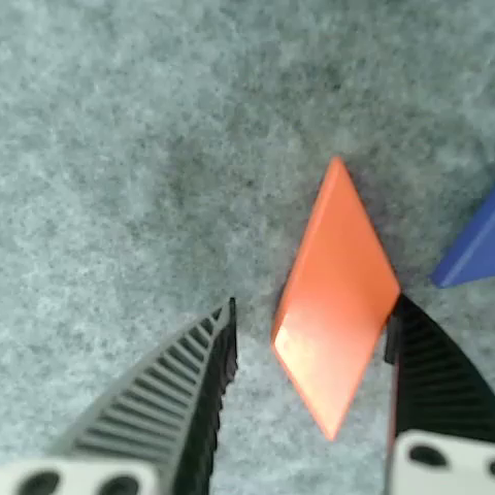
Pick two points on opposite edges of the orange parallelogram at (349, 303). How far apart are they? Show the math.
Physical size ~ 2.4 cm
Edge pixels: (287, 281), (387, 317)
Size in the image = sqrt((387 - 287)**2 + (317 - 281)**2) = 106 px
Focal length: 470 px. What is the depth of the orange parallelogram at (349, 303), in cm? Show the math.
Distance = focal length * physical size / size in the image = 470 * 2.4 / 106 = 10.6 cm
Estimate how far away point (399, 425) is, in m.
0.08
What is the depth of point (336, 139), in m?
0.10
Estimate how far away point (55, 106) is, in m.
0.10
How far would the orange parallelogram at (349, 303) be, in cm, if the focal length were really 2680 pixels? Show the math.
Distance = focal length * physical size / size in the image = 2680 * 2.4 / 106 = 60.7 cm
